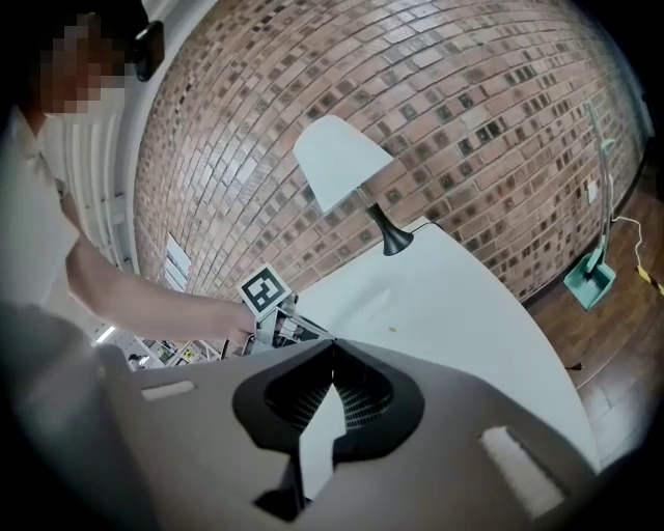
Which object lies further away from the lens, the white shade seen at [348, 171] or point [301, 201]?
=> Point [301, 201]
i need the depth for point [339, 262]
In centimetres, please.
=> Approximately 62.0 cm
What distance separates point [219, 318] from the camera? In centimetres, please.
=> Approximately 20.5 cm
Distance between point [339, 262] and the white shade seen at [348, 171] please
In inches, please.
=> Approximately 15.0 in
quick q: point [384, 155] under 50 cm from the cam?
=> Yes
